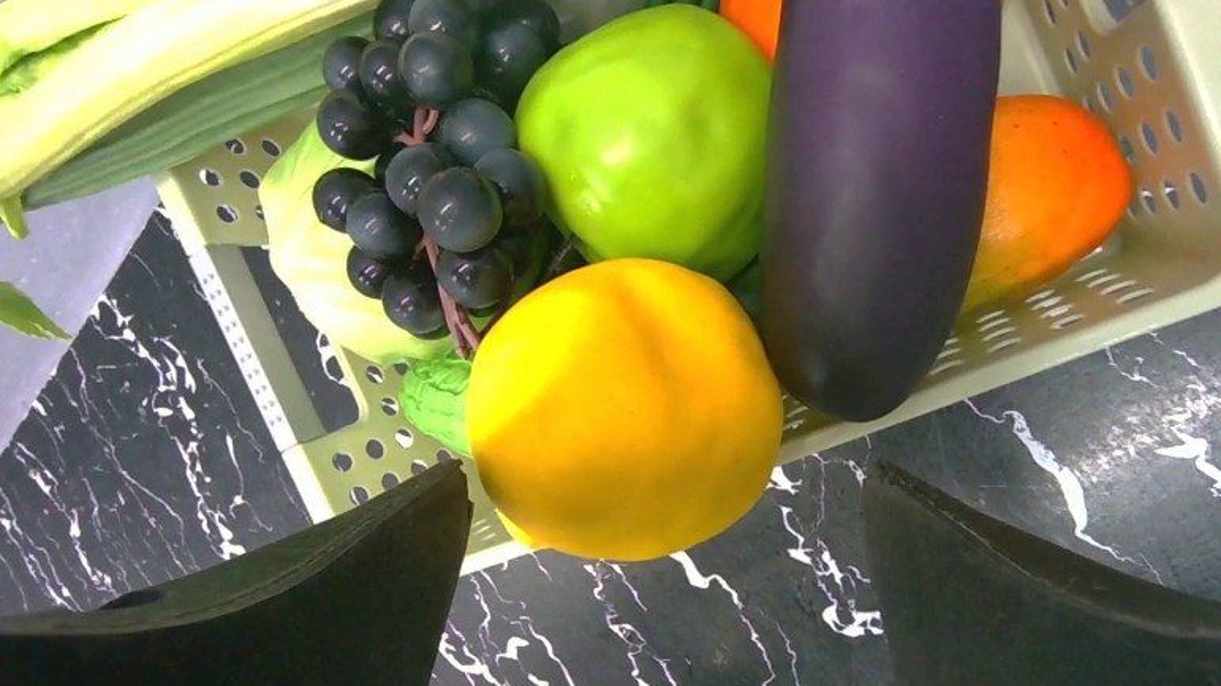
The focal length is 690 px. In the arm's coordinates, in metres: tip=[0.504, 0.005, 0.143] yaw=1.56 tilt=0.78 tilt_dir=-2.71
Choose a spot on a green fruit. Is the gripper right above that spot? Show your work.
Green fruit: pixel (650, 133)
Spot straight below the gripper: (663, 474)
Gap right in the picture ≈ -0.013 m
Gap up in the picture ≈ 0.076 m
Picture right, in the arm's axes = (cos(yaw), sin(yaw)) = (cos(1.56), sin(1.56)) = (0.011, 1.000)
Picture up, in the arm's axes = (-sin(yaw), cos(yaw)) = (-1.000, 0.011)
Move = gap right * picture right + gap up * picture up = -0.013 * (0.011, 1.000) + 0.076 * (-1.000, 0.011) = (-0.076, -0.012) m
Target = tip + move = (0.504, 0.005) + (-0.076, -0.012) = (0.428, -0.007) m
Distance to move = sqrt((-0.076)^2 + (-0.012)^2) = 0.077 m
Lined up (within 0.02 m)? 0.077 >= 0.02, so no
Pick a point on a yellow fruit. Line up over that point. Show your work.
Yellow fruit: pixel (623, 408)
Spot straight below the gripper: (663, 474)
Gap right in the picture ≈ -0.003 m
Gap up in the picture ≈ 0.017 m
Picture right, in the arm's axes = (cos(yaw), sin(yaw)) = (cos(1.56), sin(1.56)) = (0.011, 1.000)
Picture up, in the arm's axes = (-sin(yaw), cos(yaw)) = (-1.000, 0.011)
Move = gap right * picture right + gap up * picture up = -0.003 * (0.011, 1.000) + 0.017 * (-1.000, 0.011) = (-0.017, -0.003) m
Target = tip + move = (0.504, 0.005) + (-0.017, -0.003) = (0.487, 0.002) m
Distance to move = sqrt((-0.017)^2 + (-0.003)^2) = 0.017 m
Lined up before moving (within 0.02 m)? 0.017 < 0.02, so yes
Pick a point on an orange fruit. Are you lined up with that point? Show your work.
Orange fruit: pixel (1050, 182)
Spot straight below the gripper: (663, 474)
Gap right in the picture ≈ 0.077 m
Gap up in the picture ≈ 0.066 m
Picture right, in the arm's axes = (cos(yaw), sin(yaw)) = (cos(1.56), sin(1.56)) = (0.011, 1.000)
Picture up, in the arm's axes = (-sin(yaw), cos(yaw)) = (-1.000, 0.011)
Move = gap right * picture right + gap up * picture up = 0.077 * (0.011, 1.000) + 0.066 * (-1.000, 0.011) = (-0.065, 0.078) m
Target = tip + move = (0.504, 0.005) + (-0.065, 0.078) = (0.439, 0.083) m
Distance to move = sqrt((-0.065)^2 + 0.078^2) = 0.102 m
Lined up (within 0.02 m)? 0.102 >= 0.02, so no
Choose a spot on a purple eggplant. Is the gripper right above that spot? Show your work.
Purple eggplant: pixel (869, 192)
Spot straight below the gripper: (663, 474)
Gap right in the picture ≈ 0.038 m
Gap up in the picture ≈ 0.059 m
Picture right, in the arm's axes = (cos(yaw), sin(yaw)) = (cos(1.56), sin(1.56)) = (0.011, 1.000)
Picture up, in the arm's axes = (-sin(yaw), cos(yaw)) = (-1.000, 0.011)
Move = gap right * picture right + gap up * picture up = 0.038 * (0.011, 1.000) + 0.059 * (-1.000, 0.011) = (-0.059, 0.039) m
Target = tip + move = (0.504, 0.005) + (-0.059, 0.039) = (0.445, 0.044) m
Distance to move = sqrt((-0.059)^2 + 0.039^2) = 0.071 m
Lined up (within 0.02 m)? 0.071 >= 0.02, so no
